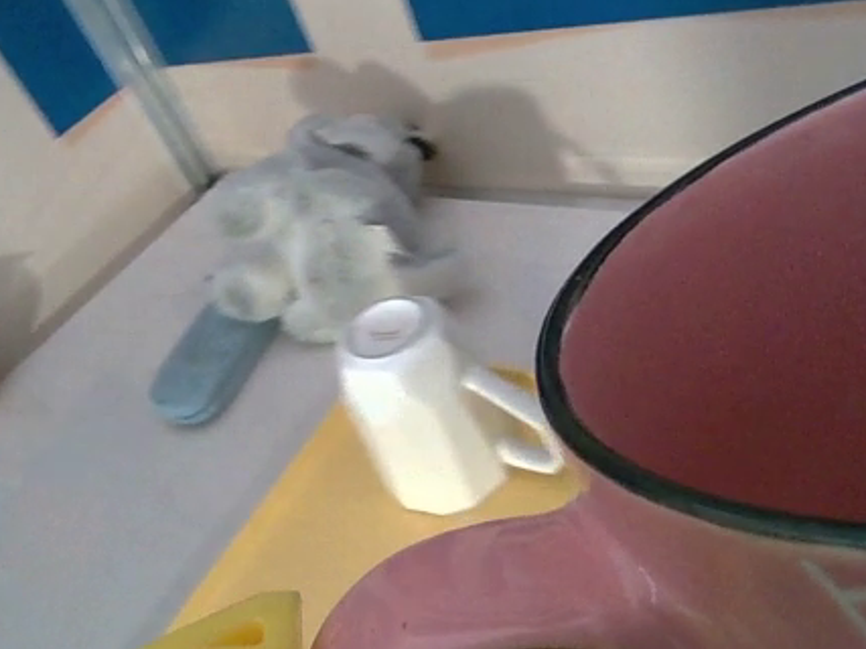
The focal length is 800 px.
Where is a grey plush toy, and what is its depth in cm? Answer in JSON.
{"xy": [307, 236], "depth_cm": 56.0}
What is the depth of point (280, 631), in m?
0.082
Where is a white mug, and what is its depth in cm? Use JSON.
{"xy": [418, 404], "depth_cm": 40.5}
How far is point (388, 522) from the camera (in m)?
0.468
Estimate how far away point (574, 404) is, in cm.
7.9
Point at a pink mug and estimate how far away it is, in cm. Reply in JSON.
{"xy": [794, 376], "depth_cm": 11.3}
